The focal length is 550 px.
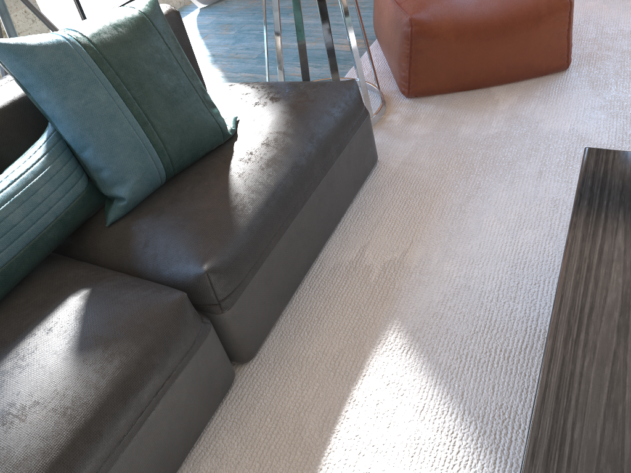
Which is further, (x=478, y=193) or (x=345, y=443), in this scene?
(x=478, y=193)

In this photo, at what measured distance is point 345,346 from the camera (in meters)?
1.48

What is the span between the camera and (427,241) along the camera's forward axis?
1.74m

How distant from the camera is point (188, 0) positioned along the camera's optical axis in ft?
13.4

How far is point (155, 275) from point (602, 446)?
1.00 meters

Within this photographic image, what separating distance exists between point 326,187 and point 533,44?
125cm

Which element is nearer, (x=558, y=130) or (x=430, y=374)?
(x=430, y=374)

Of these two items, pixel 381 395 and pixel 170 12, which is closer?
pixel 381 395

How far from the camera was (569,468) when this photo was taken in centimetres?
86

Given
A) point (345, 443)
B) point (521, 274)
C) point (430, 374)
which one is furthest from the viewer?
point (521, 274)

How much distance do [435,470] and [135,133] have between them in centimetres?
109

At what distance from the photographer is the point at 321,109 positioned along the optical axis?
70.0 inches

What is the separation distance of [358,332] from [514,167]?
91cm

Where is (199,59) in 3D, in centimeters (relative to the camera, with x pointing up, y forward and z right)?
(104, 321, -68)

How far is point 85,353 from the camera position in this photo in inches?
44.1

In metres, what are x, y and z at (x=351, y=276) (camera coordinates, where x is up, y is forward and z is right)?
(-0.12, 1.68, 0.11)

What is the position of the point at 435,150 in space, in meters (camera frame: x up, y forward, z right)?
(0.34, 2.13, 0.47)

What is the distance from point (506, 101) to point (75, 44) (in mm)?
1703

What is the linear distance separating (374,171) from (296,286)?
653 millimetres

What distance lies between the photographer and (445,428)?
126cm

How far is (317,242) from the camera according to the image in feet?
5.69

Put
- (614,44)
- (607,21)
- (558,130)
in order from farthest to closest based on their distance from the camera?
(607,21), (614,44), (558,130)

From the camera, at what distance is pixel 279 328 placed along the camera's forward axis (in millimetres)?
1573
